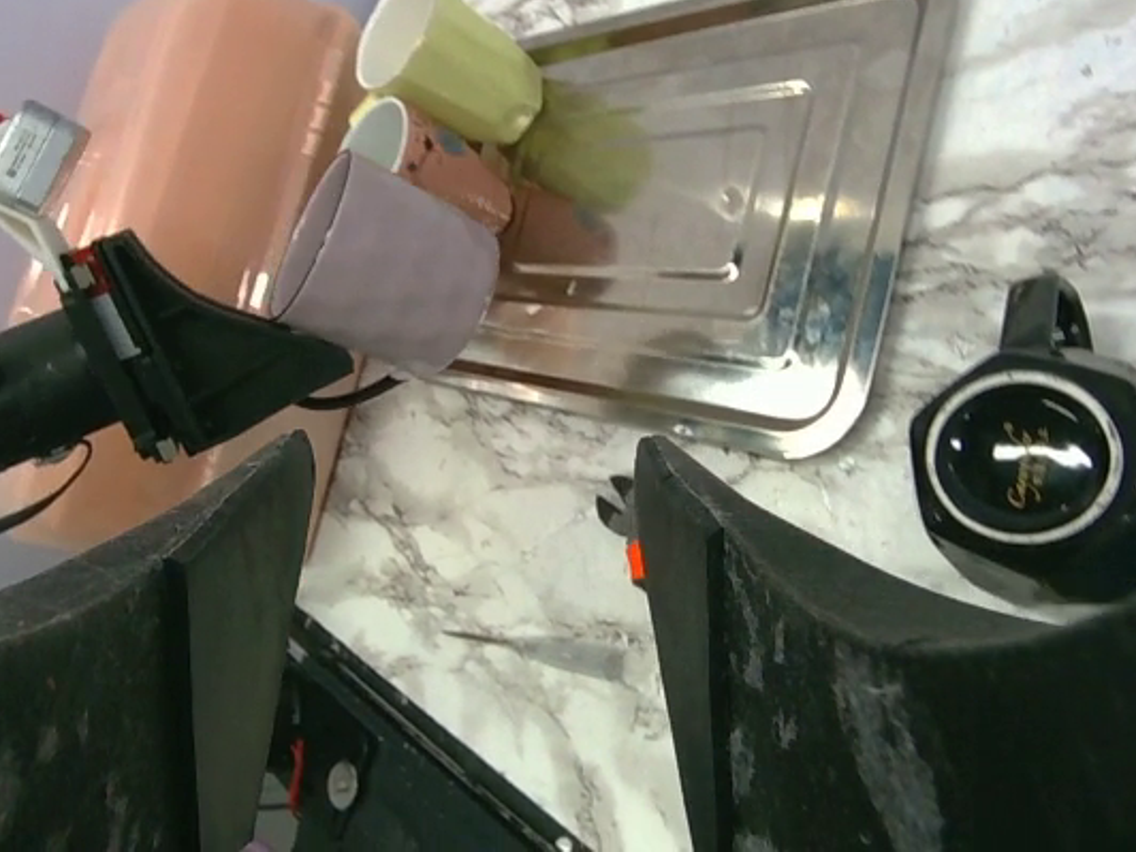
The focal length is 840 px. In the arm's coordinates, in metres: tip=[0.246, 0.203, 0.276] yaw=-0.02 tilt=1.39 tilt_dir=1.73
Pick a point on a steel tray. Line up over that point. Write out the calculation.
Steel tray: at (735, 131)
Spot straight below the gripper: (974, 607)
Gap right in the image ≈ -0.059 m
Gap up in the image ≈ 0.261 m
Image right, in the arm's axes = (cos(yaw), sin(yaw)) = (cos(-0.02), sin(-0.02)) = (1.000, -0.020)
Image up, in the arm's axes = (-sin(yaw), cos(yaw)) = (0.020, 1.000)
Move = gap right × image right + gap up × image up = -0.059 × (1.000, -0.020) + 0.261 × (0.020, 1.000) = (-0.054, 0.262) m
Target = tip + move = (0.246, 0.203) + (-0.054, 0.262) = (0.192, 0.465) m
Distance to move = √((-0.054)² + 0.262²) = 0.268 m
Lined up to begin with (within 0.02 m)? 0.268 ≥ 0.02, so no
